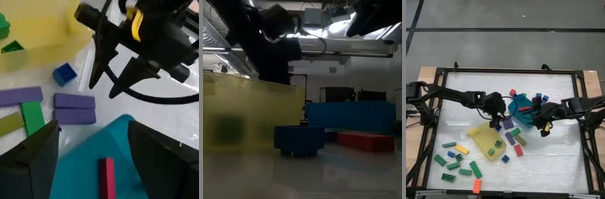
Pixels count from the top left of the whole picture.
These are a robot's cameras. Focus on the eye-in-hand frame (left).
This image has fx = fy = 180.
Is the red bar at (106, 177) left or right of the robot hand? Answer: right
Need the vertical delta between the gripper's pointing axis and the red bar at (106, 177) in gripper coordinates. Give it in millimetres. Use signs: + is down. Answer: 159
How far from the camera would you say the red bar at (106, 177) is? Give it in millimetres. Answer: 285
